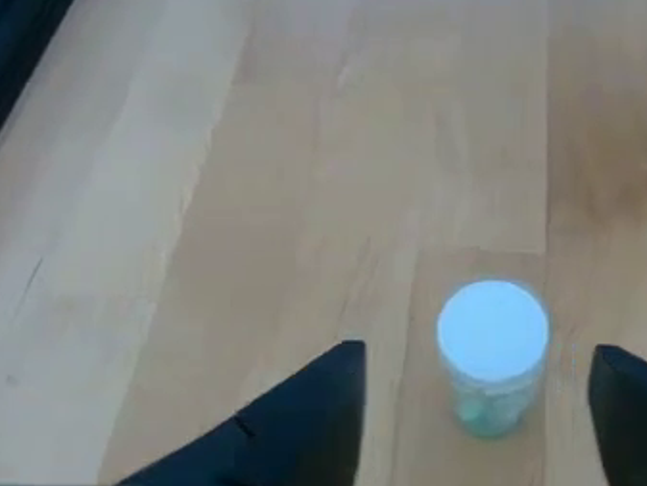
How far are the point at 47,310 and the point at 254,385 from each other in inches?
3.47

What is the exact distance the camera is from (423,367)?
0.675 ft

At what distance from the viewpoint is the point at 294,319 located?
22.5cm

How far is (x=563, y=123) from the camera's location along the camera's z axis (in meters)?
0.247

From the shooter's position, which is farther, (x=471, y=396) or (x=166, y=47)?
(x=166, y=47)

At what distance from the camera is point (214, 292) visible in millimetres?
238

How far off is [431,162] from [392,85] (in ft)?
0.155

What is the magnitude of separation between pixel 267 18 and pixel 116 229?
12.9cm

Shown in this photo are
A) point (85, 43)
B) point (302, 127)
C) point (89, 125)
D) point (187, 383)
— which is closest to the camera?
point (187, 383)

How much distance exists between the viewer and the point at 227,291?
237 millimetres

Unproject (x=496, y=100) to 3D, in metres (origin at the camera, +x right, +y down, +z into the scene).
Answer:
(0.074, -0.061, 0.260)

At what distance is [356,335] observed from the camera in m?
0.217

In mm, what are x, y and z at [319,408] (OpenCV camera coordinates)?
(0, 21, 77)

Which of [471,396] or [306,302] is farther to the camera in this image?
[306,302]

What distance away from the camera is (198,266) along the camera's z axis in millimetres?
246

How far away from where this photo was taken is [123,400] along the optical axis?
0.222m

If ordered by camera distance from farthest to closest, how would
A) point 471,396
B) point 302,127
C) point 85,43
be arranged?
1. point 85,43
2. point 302,127
3. point 471,396

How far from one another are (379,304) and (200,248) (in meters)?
0.075

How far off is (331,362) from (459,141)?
0.178 m

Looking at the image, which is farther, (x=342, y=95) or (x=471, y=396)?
(x=342, y=95)

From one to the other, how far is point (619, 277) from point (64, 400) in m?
0.198

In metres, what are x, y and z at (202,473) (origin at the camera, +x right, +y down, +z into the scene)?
(-0.012, 0.023, 0.064)

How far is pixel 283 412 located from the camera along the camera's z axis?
78 millimetres
